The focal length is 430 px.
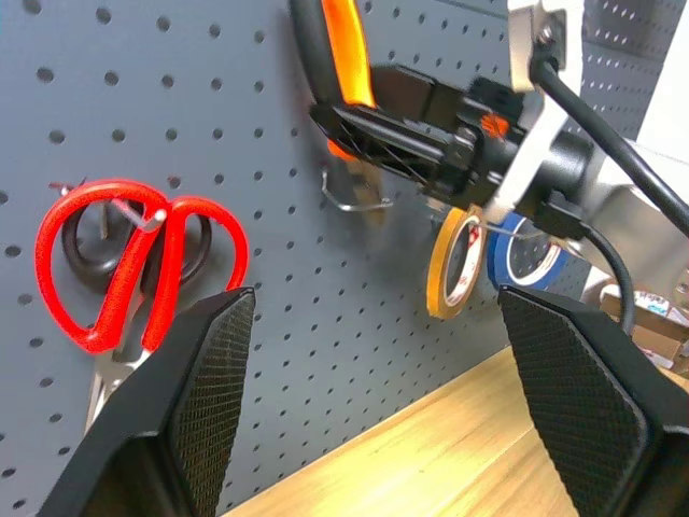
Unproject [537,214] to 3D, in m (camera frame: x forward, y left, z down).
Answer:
(0.214, -0.098, -0.023)

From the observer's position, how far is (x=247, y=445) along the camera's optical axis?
0.323 meters

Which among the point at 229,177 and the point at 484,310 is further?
the point at 484,310

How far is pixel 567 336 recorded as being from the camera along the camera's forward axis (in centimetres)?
7.8

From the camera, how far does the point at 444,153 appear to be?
0.669 feet

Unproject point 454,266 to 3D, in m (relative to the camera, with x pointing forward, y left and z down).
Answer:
(0.402, -0.105, 0.005)

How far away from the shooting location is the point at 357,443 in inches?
15.86

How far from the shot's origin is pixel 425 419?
1.436ft

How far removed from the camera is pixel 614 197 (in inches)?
7.90

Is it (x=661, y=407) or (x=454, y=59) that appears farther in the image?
(x=454, y=59)

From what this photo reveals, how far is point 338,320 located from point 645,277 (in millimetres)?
207

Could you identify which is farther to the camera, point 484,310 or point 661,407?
point 484,310

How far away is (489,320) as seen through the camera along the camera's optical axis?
1.668 feet

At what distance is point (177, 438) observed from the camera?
0.201 feet

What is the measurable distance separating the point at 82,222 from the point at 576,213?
0.764 feet

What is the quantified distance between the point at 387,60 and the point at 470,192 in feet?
0.422

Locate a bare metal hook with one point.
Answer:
[349,208]

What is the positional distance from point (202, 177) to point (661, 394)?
0.220 m
